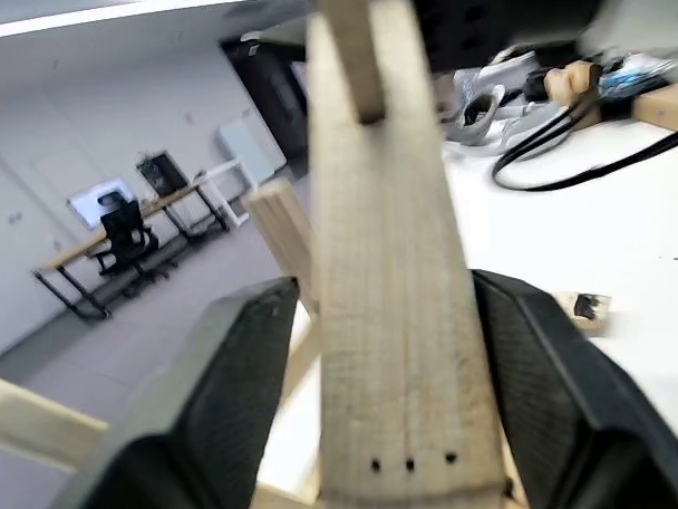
[request] Which is farther from the spot the photo was taken from, point [436, 172] or point [455, 422]?
[reply] point [436, 172]
[request] Report the depth value at point [390, 192]. (Unit: inches)
[reply] about 3.7 inches
[request] Need depth of point [428, 164] from the camera. (Unit: inches)
[reply] about 3.8 inches
[request] I want to know how far point [347, 208] is from the camera. (Unit: inches)
[reply] about 3.7 inches
[request] Guess how far point [335, 223] is from the lens. (Unit: inches)
[reply] about 3.7 inches
[request] What is the true 3D distance from point [428, 164] to point [390, 192], in inches?
[reply] about 0.6 inches
[request] Estimate how far point [335, 223] lies from point [455, 422] in the physical scene. (Unit: inches)
[reply] about 2.2 inches
[request] Depth estimate for point [493, 280], please. (Unit: inches)
[reply] about 3.2 inches
